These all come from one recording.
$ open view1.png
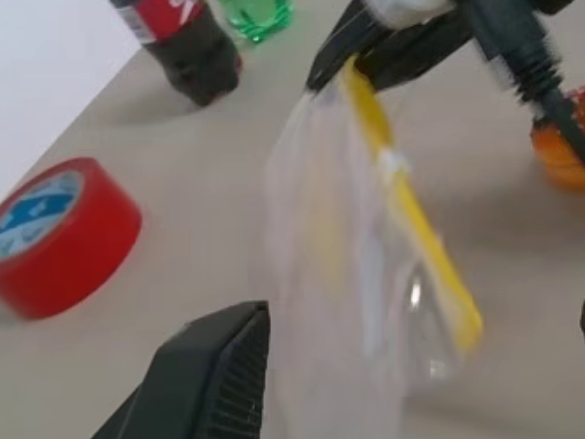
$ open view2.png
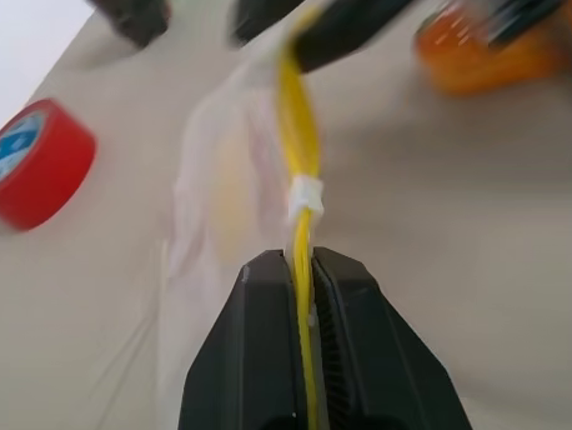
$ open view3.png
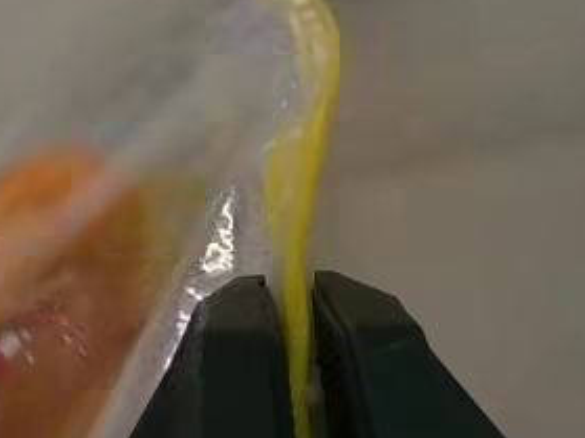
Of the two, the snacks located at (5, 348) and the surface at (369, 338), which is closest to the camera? the surface at (369, 338)
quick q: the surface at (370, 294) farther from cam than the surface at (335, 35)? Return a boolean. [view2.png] false
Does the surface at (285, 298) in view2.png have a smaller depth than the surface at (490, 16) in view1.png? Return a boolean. true
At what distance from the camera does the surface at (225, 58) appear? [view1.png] 56.1 cm
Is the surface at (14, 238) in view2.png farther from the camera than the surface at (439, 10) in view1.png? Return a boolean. true
